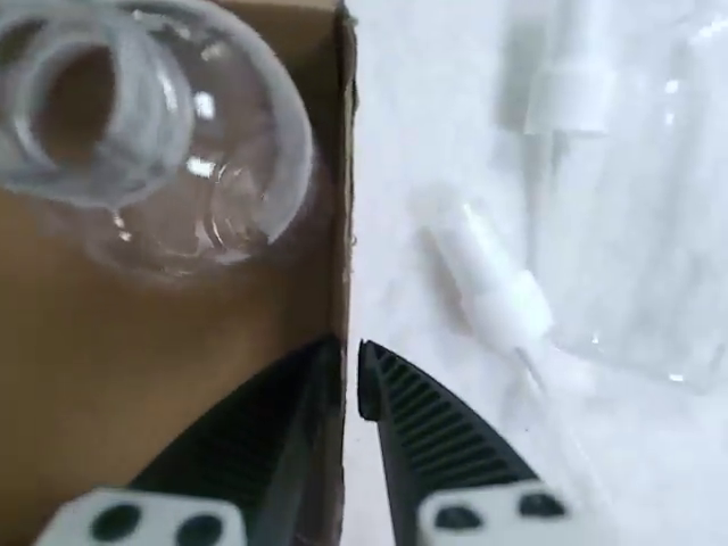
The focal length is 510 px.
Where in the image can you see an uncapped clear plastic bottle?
[216,160]

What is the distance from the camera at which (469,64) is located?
0.16 meters

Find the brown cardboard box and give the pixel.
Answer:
[346, 205]

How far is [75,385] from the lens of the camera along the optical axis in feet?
0.50

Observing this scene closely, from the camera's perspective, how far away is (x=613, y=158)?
0.16 metres

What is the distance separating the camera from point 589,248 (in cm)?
16.2

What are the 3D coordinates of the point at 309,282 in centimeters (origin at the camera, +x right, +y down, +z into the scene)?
(-1.9, 0.3, 15.5)

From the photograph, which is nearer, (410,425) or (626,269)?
(410,425)

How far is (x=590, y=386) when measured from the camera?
165 mm

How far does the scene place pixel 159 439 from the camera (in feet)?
0.51

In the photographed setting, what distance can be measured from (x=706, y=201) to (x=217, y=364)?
0.16 m

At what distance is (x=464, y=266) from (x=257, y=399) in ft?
0.24

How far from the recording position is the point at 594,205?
0.529 ft

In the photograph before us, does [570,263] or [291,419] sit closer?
[291,419]

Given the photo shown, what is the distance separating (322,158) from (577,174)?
0.260 feet

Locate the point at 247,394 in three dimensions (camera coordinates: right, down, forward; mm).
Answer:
(-28, 26, 112)

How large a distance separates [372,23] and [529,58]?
1.93 inches

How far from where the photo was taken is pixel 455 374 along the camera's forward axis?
0.17 m

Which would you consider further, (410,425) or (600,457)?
(600,457)
